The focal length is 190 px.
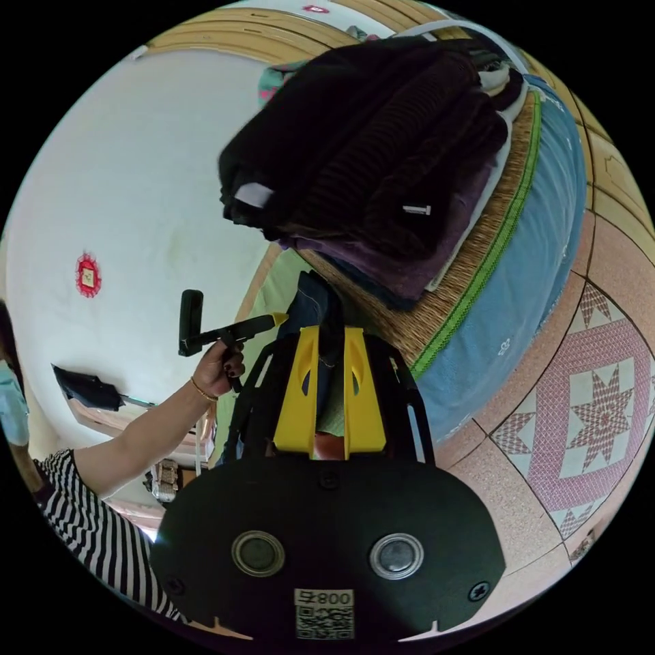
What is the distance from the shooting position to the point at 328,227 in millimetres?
198

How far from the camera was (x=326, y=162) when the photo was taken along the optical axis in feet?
0.483

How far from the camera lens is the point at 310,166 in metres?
0.152

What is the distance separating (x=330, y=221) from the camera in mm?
193

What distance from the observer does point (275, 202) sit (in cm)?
17.3
